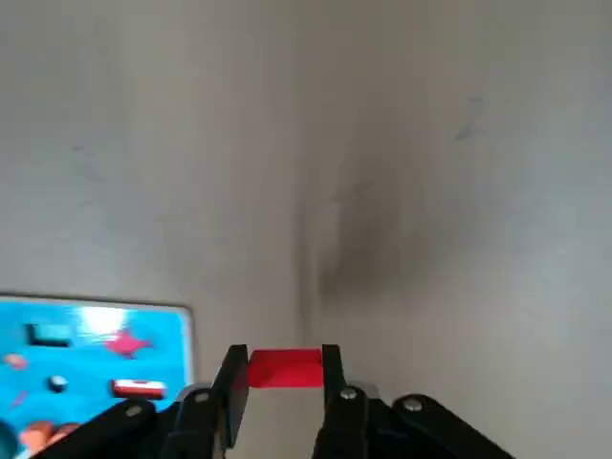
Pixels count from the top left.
**the depth at the spot at pixel <144, 169>?**
The spot at pixel <144, 169> has a depth from the camera of 18.9 centimetres.

**Does the spot at pixel <35, 131> lie beyond 40 centimetres of the camera? True or false?**
false

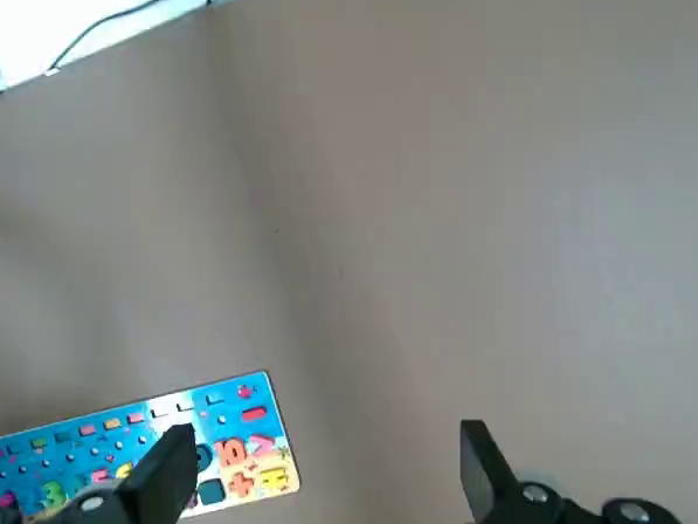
**the depth at the spot at pixel <122, 73>?**
The spot at pixel <122, 73> has a depth from the camera of 60.9 centimetres.

**Does the spot at pixel <40, 220> lie beyond 100 centimetres of the camera? True or false?**
false

